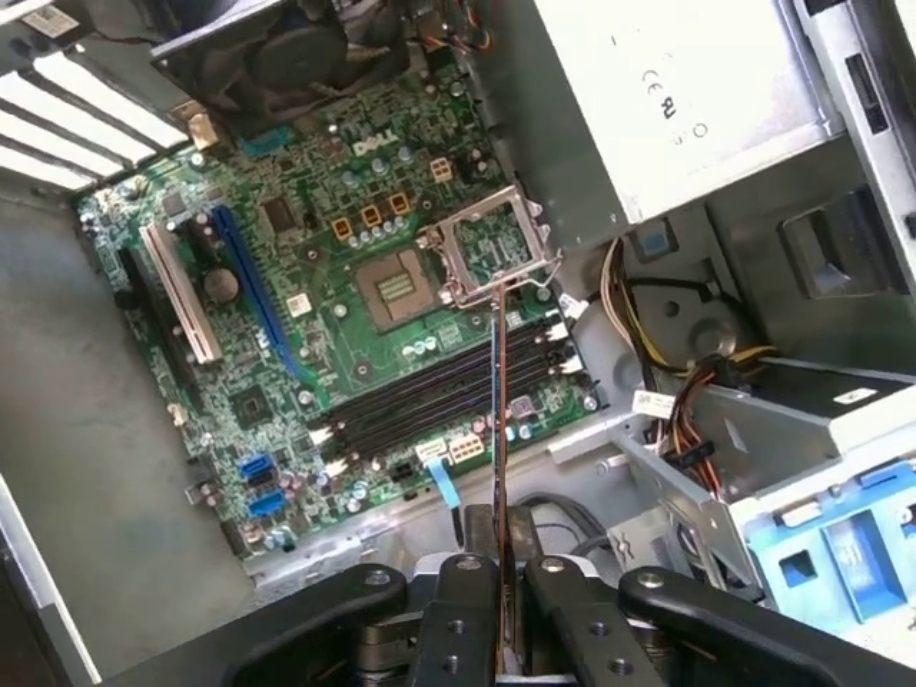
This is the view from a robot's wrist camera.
In the picture, is moving to the chip at pixel (x=278, y=211) from the centre a move away from or towards the right edge?
away from
Does dragging the chip at pixel (x=278, y=211) leftward take it away from the middle of the image?
yes
